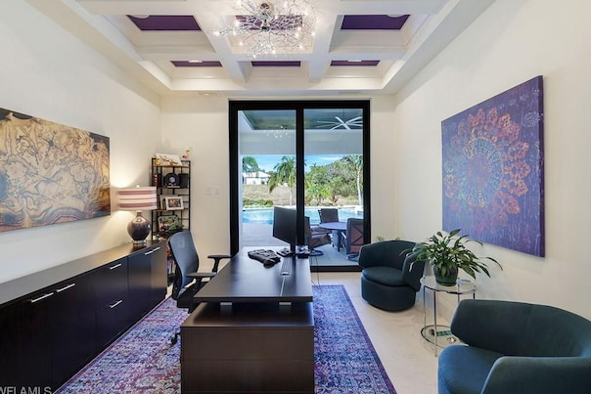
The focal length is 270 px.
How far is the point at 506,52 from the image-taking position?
2.08 meters

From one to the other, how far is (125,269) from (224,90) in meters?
2.82

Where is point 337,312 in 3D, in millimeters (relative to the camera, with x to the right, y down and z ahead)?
(492, 1357, 3166)

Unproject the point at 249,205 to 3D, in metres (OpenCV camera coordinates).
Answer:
(-0.84, 0.15, 4.85)

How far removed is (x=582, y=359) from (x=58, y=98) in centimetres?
401

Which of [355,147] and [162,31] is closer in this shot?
[162,31]

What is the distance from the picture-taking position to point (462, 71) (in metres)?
2.62

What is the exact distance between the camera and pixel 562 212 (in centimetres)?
167

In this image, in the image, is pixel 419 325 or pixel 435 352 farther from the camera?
pixel 419 325

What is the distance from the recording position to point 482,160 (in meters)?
2.31

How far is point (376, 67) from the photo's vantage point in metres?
4.08

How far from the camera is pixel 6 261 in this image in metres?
2.01

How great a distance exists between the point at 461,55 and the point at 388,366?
9.73 ft

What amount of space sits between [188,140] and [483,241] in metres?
4.28

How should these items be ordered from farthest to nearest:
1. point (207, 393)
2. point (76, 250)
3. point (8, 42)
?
point (76, 250), point (8, 42), point (207, 393)

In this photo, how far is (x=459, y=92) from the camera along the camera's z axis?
268 centimetres

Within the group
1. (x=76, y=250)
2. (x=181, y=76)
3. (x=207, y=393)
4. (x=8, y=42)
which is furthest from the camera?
(x=181, y=76)

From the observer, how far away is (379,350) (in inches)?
96.0

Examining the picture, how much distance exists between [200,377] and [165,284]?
2.18 m

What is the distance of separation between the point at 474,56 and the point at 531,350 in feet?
7.82

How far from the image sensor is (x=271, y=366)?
1673mm

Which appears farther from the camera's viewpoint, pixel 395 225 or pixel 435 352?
pixel 395 225

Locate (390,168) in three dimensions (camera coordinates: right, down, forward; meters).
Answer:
(1.62, -0.48, 4.52)
